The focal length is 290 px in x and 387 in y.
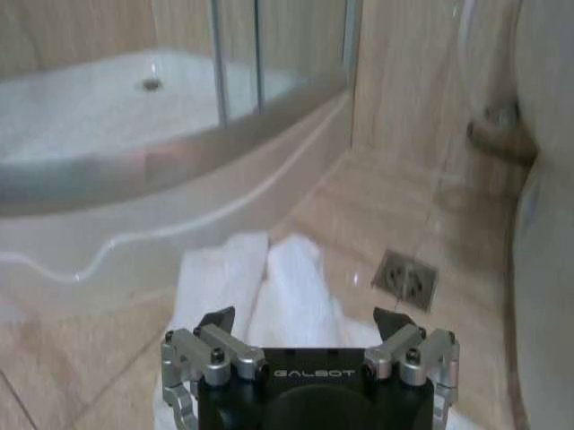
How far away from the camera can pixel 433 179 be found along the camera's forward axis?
2.731 feet

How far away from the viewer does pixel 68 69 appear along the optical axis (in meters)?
0.96

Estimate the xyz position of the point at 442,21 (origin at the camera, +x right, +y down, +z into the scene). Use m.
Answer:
(0.378, -0.369, 0.726)

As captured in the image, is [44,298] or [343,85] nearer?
[44,298]

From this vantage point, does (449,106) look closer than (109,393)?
No

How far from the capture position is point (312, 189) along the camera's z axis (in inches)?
31.38

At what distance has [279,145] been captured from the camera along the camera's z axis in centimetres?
64.4

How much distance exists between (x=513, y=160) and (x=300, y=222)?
1.867 ft

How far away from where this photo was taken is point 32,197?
1.429ft

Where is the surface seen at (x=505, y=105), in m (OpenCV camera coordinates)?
(0.536, -0.213, 0.727)

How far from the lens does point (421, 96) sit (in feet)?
2.65

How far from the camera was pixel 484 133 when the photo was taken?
0.77 meters

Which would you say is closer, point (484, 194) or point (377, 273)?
point (377, 273)

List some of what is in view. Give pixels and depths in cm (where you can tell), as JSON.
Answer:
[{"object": "towel", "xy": [269, 279]}, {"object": "drain", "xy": [404, 279], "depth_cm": 59.2}]

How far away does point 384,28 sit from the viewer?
0.80 m

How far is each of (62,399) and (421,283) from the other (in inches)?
24.53

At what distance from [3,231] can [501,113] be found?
1040 millimetres

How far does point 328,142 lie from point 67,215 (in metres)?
0.62
